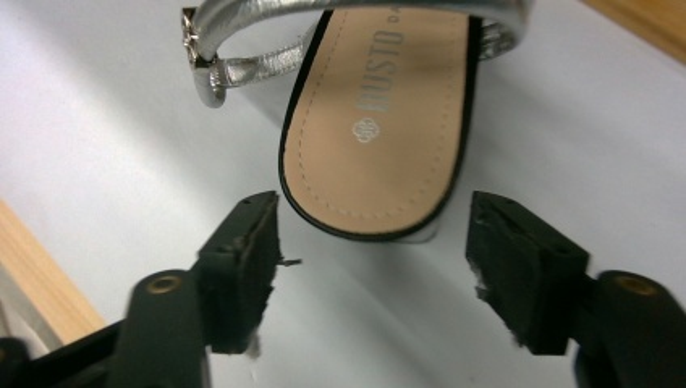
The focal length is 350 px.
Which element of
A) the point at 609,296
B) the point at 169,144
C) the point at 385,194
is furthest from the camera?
the point at 169,144

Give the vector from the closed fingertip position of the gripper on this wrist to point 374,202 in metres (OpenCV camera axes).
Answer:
(0.001, -0.006, -0.005)

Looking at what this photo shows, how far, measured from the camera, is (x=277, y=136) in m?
0.157

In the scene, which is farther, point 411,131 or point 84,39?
point 84,39

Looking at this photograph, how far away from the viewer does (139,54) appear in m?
0.172

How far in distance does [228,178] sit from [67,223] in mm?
80

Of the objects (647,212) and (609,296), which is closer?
(609,296)

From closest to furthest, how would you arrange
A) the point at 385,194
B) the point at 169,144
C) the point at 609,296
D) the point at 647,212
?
the point at 609,296 < the point at 385,194 < the point at 647,212 < the point at 169,144

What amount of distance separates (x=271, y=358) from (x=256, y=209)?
0.083m

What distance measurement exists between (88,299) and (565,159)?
21.2 cm

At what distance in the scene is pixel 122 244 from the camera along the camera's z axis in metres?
0.157

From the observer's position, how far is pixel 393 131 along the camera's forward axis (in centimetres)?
11.5

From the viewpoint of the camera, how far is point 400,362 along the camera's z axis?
0.136 metres

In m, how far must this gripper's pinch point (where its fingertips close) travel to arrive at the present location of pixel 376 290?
0.042

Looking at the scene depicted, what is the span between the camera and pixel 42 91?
0.176 metres

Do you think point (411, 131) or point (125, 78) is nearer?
point (411, 131)

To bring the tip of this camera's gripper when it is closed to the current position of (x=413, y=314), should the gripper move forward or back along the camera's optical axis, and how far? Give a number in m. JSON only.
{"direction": "forward", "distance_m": 0.026}

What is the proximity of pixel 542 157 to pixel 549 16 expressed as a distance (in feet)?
0.208

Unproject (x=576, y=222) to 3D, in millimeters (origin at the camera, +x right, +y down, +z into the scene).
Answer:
(93, 11, 137)

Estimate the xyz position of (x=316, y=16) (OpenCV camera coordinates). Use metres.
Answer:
(-0.012, -0.083, 0.164)

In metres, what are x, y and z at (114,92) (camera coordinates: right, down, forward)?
(-0.111, -0.050, 0.170)

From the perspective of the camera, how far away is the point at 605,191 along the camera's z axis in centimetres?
13.8

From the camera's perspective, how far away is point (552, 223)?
138mm

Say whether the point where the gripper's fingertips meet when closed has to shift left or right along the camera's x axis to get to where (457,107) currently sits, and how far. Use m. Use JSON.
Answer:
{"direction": "right", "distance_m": 0.029}

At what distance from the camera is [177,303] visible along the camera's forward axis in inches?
2.43

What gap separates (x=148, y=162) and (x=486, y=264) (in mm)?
149

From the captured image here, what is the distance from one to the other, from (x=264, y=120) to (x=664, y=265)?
170 millimetres
